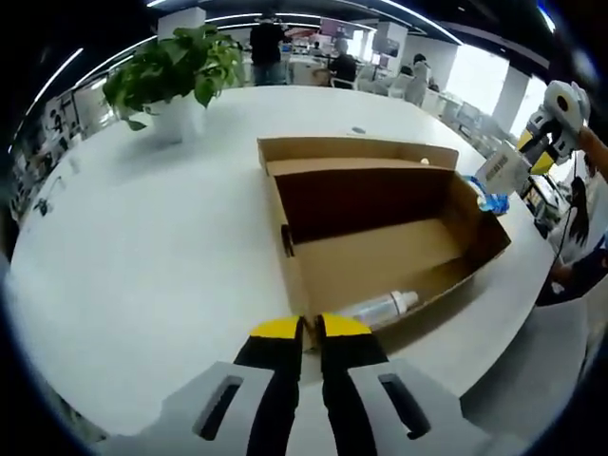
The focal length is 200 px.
Prompt: From the camera, how far is the round white table located at (142, 266)? No need to be exact.
Response: 0.19 m.

Prompt: From the camera, how far is the white cap located at (400, 302)? No need to be exact.
Response: 0.18 m.

Prompt: From the camera, how far is the surface at (311, 395)? No need to be exact.
Response: 0.14 m.

